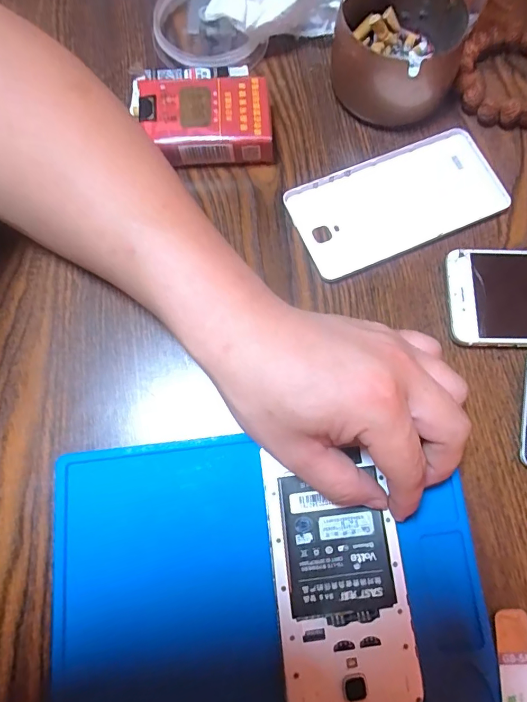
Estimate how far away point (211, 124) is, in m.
0.273
